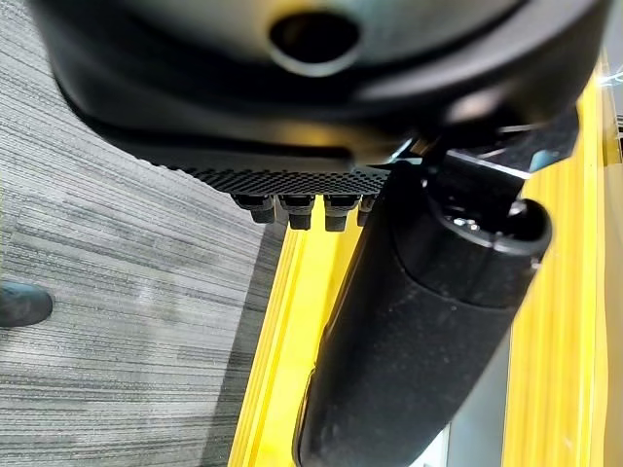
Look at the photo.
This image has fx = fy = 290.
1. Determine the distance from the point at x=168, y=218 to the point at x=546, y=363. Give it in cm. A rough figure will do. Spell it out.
Sixty-two centimetres.
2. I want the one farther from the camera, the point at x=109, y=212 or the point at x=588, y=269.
The point at x=109, y=212.
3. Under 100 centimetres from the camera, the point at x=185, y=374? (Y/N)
Y.
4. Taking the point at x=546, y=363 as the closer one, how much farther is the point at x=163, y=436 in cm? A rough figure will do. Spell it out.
Thirty-two centimetres.
